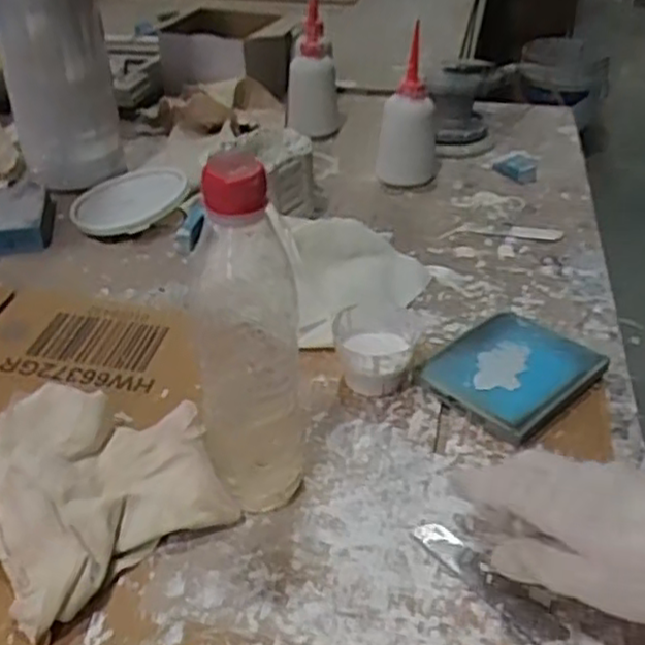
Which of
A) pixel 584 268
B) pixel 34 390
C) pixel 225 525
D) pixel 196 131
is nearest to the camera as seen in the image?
pixel 225 525

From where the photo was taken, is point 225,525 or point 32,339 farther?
point 32,339

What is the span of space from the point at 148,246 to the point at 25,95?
0.220m

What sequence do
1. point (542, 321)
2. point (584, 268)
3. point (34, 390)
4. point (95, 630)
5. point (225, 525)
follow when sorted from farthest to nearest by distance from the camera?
point (584, 268), point (542, 321), point (34, 390), point (225, 525), point (95, 630)

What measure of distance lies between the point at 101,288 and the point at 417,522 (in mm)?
371

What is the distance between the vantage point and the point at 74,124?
31.92 inches

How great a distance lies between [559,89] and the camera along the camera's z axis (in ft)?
8.526

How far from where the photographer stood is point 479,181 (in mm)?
875

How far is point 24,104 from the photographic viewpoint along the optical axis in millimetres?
807

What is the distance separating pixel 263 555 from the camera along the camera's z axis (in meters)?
0.454

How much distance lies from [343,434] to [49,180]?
1.704ft

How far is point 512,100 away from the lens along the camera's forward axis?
1.056 m

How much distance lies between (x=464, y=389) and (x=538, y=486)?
0.171 meters

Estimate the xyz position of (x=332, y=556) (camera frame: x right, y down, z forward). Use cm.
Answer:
(0.6, 13.9, 45.3)

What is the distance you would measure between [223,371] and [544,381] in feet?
0.809

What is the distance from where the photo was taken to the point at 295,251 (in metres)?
0.646

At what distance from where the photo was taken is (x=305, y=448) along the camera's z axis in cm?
53.0

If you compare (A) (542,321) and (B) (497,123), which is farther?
(B) (497,123)

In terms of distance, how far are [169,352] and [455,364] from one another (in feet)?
0.734

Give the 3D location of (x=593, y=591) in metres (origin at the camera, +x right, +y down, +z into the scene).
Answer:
(0.132, 0.131, 0.371)

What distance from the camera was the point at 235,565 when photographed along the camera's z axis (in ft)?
1.474

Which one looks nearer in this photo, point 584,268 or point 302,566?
point 302,566

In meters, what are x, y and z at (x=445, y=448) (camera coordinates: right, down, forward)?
(0.085, 0.087, 0.529)
